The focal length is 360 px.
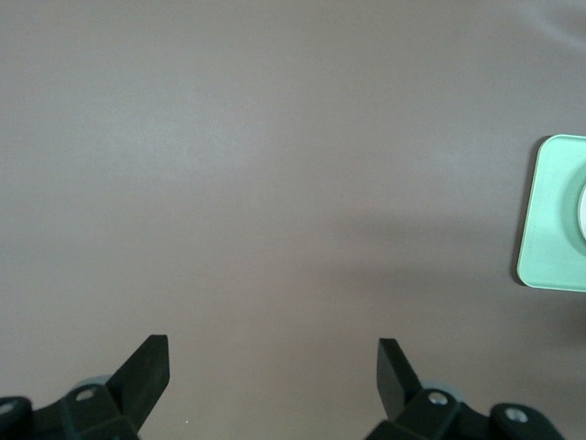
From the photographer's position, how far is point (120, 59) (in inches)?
22.58

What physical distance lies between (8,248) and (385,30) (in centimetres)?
73.7

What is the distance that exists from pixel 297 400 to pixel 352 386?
10.4 centimetres

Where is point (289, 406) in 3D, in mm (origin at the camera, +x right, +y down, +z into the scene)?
(-11, 337, 652)

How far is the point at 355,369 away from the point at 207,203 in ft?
1.312

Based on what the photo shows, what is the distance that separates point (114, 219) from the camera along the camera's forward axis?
0.605m

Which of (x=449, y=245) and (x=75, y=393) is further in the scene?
(x=449, y=245)

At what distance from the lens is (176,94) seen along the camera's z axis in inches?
22.95

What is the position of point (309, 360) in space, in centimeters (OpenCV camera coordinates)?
(2.4, 24.8, 64.2)

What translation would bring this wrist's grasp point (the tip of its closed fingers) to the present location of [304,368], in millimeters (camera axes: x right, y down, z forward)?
(26, 199, 479)

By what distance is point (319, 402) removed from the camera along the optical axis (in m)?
0.652

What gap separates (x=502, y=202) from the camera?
0.611 metres

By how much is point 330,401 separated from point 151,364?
59.6cm

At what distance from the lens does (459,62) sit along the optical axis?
1.908ft

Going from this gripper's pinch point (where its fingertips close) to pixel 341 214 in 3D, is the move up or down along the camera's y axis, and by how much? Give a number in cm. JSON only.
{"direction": "up", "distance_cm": 7.9}

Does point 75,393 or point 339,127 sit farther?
point 339,127

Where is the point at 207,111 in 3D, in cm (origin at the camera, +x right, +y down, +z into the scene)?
(-14.7, -18.6, 58.7)

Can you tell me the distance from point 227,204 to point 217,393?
34.7 centimetres

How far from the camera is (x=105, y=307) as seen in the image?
2.049 ft

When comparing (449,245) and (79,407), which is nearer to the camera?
(79,407)

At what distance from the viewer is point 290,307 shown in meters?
0.629

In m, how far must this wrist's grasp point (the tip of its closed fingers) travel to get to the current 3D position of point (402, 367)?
0.063

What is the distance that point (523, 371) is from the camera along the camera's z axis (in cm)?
64.9

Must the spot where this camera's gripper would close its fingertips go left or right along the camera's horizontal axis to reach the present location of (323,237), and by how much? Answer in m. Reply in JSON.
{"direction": "right", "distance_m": 0.058}

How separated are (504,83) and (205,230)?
55.9cm
